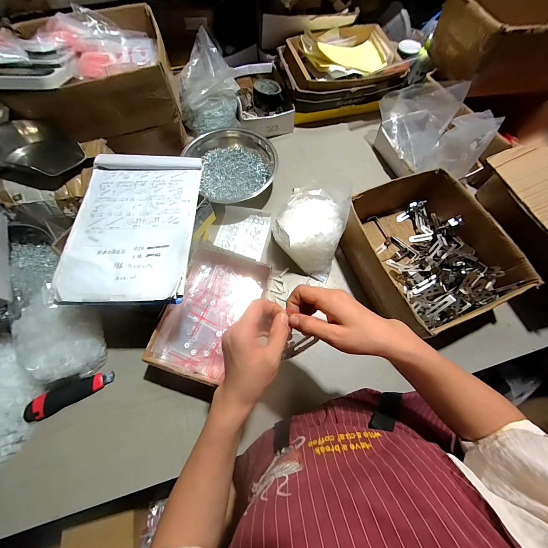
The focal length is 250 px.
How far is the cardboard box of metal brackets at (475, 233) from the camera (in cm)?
53.9
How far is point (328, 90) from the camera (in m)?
0.696
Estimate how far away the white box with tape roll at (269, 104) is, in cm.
77.6
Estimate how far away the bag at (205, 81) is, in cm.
70.8
